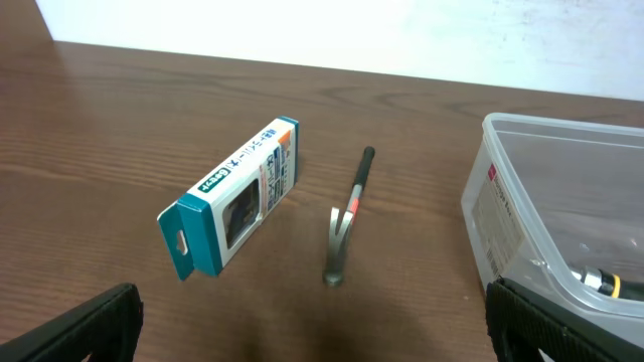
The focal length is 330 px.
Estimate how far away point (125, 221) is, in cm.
29.9
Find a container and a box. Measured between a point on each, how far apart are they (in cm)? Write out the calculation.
Container: pixel (553, 199), depth ≈ 33.3 cm
Box: pixel (208, 222), depth ≈ 22.4 cm
Offset in the image plane ≈ 31.6 cm
Depth offset = 33.3 − 22.4 = 10.9 cm
Distance = √(offset in the image plane² + depth offset²) = √(31.6² + 10.9²) = 33.4 cm
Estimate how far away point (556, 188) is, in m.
0.323
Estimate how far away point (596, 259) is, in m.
0.301
